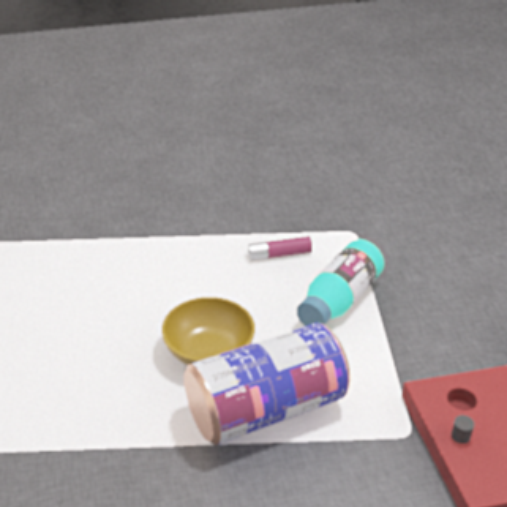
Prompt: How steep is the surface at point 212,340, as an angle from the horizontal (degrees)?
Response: 0

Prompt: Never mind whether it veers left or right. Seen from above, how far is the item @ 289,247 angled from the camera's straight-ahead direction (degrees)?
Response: 76

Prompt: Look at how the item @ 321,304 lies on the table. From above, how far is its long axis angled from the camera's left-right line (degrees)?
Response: 56

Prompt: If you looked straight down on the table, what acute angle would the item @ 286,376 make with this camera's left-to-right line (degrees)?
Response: 26

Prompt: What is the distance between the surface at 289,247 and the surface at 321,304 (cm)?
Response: 11

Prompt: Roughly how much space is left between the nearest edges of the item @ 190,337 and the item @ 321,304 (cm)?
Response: 4

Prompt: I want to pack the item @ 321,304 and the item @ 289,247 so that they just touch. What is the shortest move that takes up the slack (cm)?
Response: 4

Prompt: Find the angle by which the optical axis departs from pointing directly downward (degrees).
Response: 52

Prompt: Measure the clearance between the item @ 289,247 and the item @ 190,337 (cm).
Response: 9

